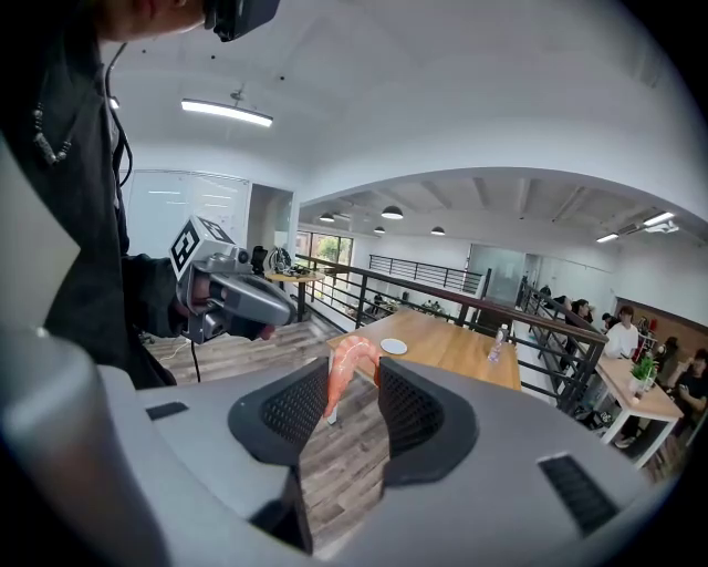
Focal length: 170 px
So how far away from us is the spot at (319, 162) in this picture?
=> Around 2.43 metres.
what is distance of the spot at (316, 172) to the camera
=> About 2.48 metres from the camera.
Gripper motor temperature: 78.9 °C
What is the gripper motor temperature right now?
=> The gripper motor temperature is 78.9 °C.
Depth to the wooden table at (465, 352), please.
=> I'd estimate 0.80 metres.
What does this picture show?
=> A gripper holds a pinkish-orange, curved object that looks like a shrimp, near a wooden table in a bright indoor space with a railing.
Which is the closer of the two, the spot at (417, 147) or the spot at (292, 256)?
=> That would be the spot at (417, 147).
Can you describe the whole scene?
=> The view is a wide fisheye shot of a bright, white-walled room with a wood-look floor and a dark railing overlooking a lower area. A person in dark clothes stands on the left with a handheld device bearing a black-and-white marker, while the gripper in front holds a curved pinkish-orange object. A wooden table with a white plate and a bottle stands ahead, and several people are gathered around another table on the right.
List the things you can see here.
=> I can see a gripper, a curved pinkish-orange object, wooden tables, a white plate, a bottle, a railing, a green plant, ceiling lights and several people.
